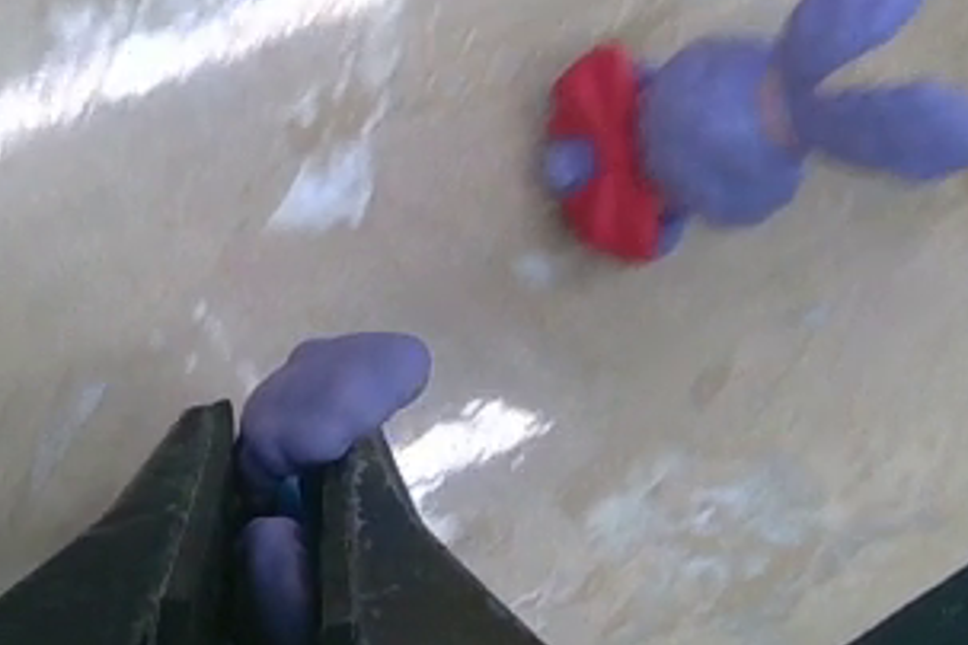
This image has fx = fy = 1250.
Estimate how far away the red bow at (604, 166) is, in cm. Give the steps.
True span ≈ 4.1 cm
Edge pixels: (583, 59), (624, 260)
Apparent span = √((624 − 583)² + (260 − 59)²) = 205 px
Distance from the camera = focal length × true span / apparent span = 1250 × 4.1 / 205 = 25.0 cm
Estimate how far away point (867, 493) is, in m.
0.286
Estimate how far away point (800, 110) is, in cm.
21.1
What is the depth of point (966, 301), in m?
0.299
